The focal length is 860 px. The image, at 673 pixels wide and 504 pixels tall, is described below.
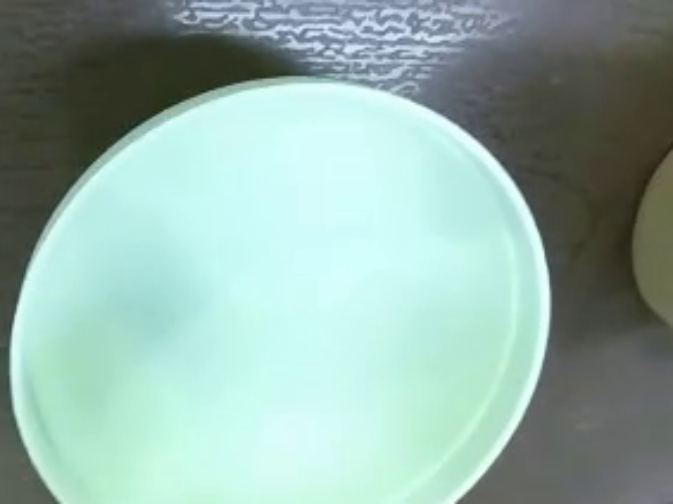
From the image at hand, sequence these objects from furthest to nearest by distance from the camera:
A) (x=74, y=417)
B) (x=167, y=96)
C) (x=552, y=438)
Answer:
(x=552, y=438), (x=167, y=96), (x=74, y=417)

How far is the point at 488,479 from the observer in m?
0.276

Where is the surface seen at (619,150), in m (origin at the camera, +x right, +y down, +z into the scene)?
(0.084, -0.030, 0.245)

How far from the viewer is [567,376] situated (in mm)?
269

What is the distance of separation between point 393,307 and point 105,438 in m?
0.074

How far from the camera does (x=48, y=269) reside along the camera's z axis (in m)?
0.153

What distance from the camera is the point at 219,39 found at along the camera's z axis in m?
0.198

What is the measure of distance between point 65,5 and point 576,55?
0.442 feet

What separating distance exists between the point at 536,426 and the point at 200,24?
0.165 metres

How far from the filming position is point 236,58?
0.657 ft

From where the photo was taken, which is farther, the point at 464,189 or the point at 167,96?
the point at 167,96

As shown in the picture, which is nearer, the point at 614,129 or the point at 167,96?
the point at 167,96

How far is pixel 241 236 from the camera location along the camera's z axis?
0.201m

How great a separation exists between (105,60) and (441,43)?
8.4 centimetres

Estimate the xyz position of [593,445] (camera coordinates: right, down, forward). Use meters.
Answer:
(0.091, 0.065, 0.286)

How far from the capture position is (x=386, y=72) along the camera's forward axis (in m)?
0.214

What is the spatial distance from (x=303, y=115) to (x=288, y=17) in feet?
0.131

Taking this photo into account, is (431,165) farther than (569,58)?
No

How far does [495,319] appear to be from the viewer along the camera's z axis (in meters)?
0.192

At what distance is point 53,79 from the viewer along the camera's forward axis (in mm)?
188

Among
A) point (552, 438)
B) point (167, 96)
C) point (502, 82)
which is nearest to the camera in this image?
point (167, 96)

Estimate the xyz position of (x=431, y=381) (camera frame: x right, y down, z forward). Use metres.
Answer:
(0.023, 0.030, 0.202)

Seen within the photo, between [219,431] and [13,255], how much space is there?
68 mm
